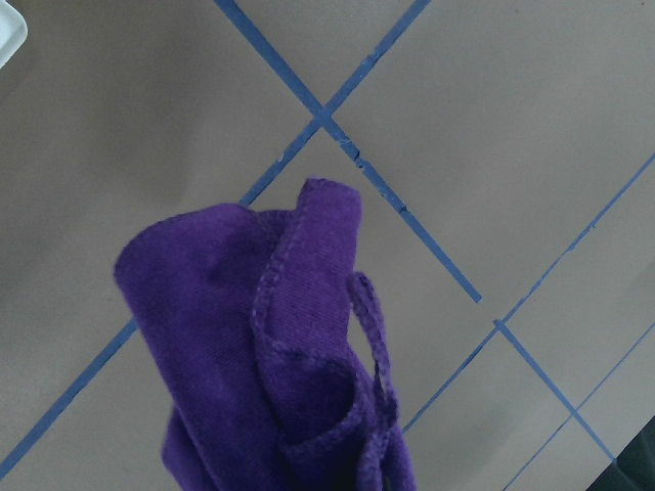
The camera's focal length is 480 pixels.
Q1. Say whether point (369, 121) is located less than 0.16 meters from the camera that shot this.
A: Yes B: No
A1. B

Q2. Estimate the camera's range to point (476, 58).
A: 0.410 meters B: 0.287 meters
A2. A

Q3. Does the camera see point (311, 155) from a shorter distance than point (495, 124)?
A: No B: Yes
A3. B

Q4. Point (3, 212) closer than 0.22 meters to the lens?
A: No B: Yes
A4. A

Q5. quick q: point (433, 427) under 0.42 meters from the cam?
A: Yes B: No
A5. B

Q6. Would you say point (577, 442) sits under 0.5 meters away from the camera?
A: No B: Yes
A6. A

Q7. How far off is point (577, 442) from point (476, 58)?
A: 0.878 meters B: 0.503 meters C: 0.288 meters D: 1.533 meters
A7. A

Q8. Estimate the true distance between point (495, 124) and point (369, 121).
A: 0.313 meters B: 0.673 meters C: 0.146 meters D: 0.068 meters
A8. C

